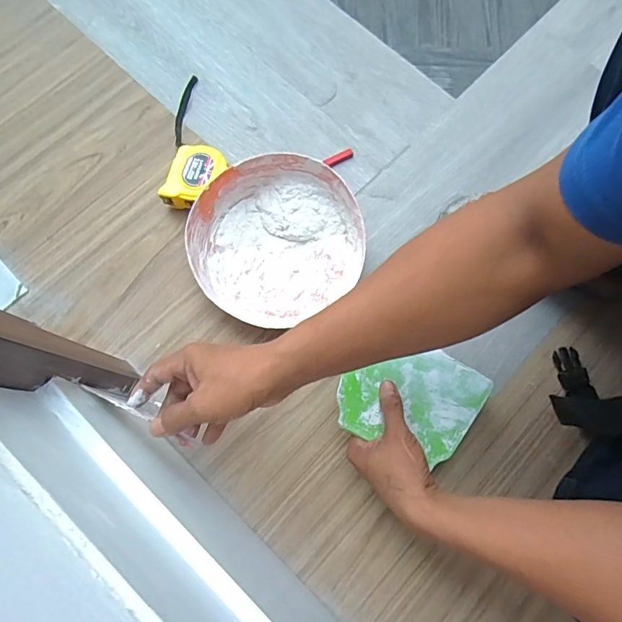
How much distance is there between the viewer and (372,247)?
0.60 m

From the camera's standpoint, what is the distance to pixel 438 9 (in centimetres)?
68.6

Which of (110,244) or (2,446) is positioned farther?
(110,244)

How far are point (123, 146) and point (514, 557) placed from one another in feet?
2.13

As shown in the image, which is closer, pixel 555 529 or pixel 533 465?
pixel 555 529

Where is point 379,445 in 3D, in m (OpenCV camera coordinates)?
(0.069, 0.134, 0.453)

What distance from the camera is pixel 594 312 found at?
572 mm

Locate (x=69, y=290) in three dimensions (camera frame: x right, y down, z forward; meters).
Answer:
(-0.301, -0.026, 0.568)

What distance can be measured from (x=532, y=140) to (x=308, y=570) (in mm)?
629

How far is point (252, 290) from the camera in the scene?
573mm

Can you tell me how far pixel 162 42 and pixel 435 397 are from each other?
0.62 meters

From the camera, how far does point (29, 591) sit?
0.627 ft

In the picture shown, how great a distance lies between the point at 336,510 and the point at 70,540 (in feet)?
1.09

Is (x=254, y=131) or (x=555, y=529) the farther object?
(x=254, y=131)

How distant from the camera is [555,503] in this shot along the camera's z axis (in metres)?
0.39

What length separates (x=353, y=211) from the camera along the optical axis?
55.0 centimetres

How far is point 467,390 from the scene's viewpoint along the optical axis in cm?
51.5

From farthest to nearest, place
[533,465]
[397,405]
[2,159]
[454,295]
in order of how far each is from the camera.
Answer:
[2,159], [533,465], [397,405], [454,295]

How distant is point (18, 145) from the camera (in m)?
0.61

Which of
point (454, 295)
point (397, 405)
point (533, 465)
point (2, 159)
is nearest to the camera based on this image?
point (454, 295)

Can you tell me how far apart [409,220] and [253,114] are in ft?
0.87

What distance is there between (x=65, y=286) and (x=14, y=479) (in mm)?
374

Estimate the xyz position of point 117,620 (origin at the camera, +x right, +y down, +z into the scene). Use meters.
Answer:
(-0.093, 0.148, 0.218)
